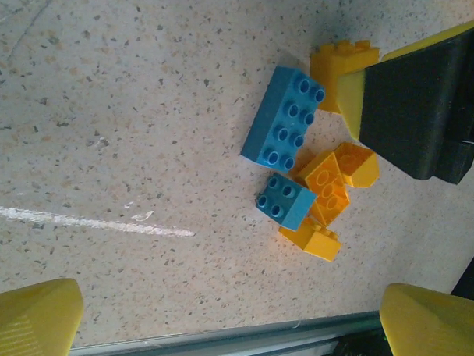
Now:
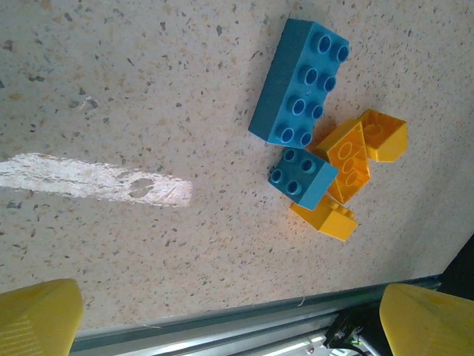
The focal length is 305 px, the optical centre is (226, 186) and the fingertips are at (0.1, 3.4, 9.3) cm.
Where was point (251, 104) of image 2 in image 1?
[236, 139]
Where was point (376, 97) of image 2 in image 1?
[349, 132]
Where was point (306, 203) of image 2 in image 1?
[289, 224]
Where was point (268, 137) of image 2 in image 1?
[257, 159]
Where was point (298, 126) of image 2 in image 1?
[283, 151]
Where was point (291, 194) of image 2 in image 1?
[274, 216]
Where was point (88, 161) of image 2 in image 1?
[99, 189]
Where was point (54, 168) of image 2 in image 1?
[71, 195]
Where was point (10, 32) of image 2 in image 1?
[46, 91]
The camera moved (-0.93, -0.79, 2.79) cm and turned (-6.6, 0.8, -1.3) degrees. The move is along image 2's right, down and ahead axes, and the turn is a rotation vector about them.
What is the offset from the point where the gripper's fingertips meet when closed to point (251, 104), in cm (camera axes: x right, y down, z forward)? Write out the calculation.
In image 1: (236, 139)
Lens distortion: small
Without the rotation = (236, 139) rotated by (6.6, -0.8, 1.3) degrees = (233, 102)
Disparity in x = 233 - 251 = -18 px
Pixels from centre = 233 - 226 = 7 px
Depth = (focal length * move right - pixels from centre * move ahead) / disparity = (305 * (-0.93) - 7 * 2.79) / (-18) = (-283.65 - 19.53) / (-18) = -303.18 / (-18) = 16.8 cm
Right of the camera = (x - centre x) * depth / focal length = (251 - 226) * 16.8 / 305 = 1.4 cm
Down from the camera = (y - centre y) * depth / focal length = (104 - 186) * 16.8 / 305 = -4.5 cm
From the fingertips = (right, down, depth) - fingertips = (1.4, -4.5, 16.8) - (0.1, 3.4, 9.3) = (1.3, -7.9, 7.5) cm
Between the fingers? no
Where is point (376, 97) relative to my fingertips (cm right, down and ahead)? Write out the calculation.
In image 1: (349, 132)
Lens distortion: small
Without the rotation = (349, 132) rotated by (6.6, -0.8, 1.3) degrees = (349, 98)
Disparity in x = 349 - 376 = -27 px
Pixels from centre = 349 - 226 = 123 px
Depth = (focal length * move right - pixels from centre * move ahead) / disparity = (305 * (-0.93) - 123 * 2.79) / (-27) = (-283.65 - 343.17) / (-27) = -626.82 / (-27) = 23.2 cm
Right of the camera: about 11.6 cm
Down from the camera: about -6.8 cm
From the fingertips = (right, down, depth) - fingertips = (11.6, -6.8, 23.2) - (0.1, 3.4, 9.3) = (11.5, -10.2, 13.9) cm
Between the fingers? no
